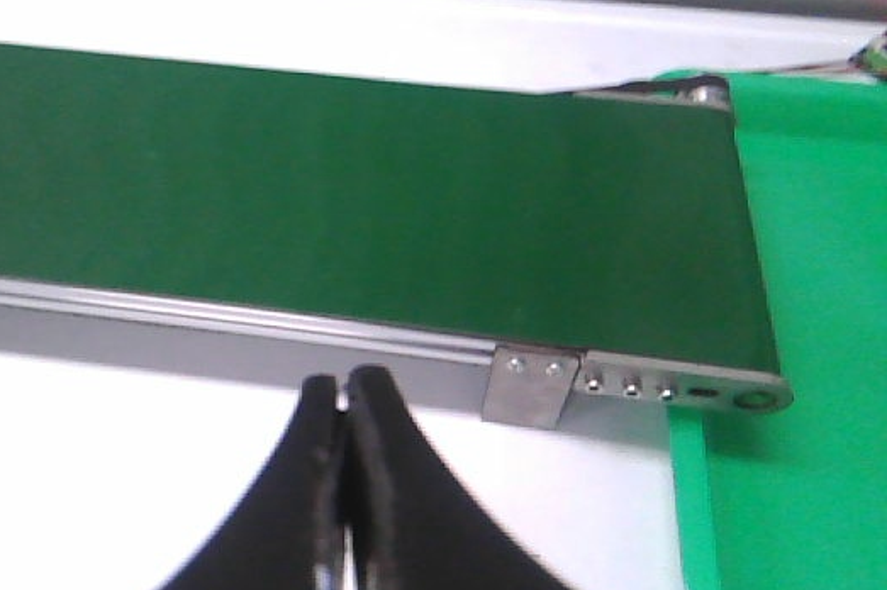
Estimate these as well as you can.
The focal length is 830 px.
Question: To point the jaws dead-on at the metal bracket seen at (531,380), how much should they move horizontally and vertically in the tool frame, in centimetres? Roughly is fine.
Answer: 8 cm to the right, 12 cm down

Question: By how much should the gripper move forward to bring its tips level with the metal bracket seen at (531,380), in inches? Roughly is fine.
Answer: roughly 8 in

